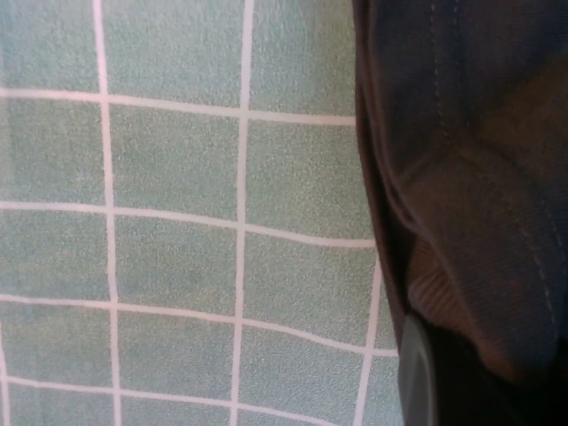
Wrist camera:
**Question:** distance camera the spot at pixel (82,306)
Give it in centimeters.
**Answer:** 19.8 centimetres

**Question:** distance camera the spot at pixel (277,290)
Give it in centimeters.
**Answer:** 18.9 centimetres

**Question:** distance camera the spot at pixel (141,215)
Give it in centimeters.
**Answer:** 18.4 centimetres

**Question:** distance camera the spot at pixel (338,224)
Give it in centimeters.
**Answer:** 17.9 centimetres

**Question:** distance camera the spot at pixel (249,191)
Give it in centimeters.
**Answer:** 17.7 centimetres

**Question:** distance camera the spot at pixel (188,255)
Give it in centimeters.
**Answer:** 18.7 centimetres

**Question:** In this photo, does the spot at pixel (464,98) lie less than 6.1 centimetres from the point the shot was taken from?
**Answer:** No

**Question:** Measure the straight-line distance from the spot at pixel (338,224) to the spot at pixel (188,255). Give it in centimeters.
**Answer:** 5.4 centimetres

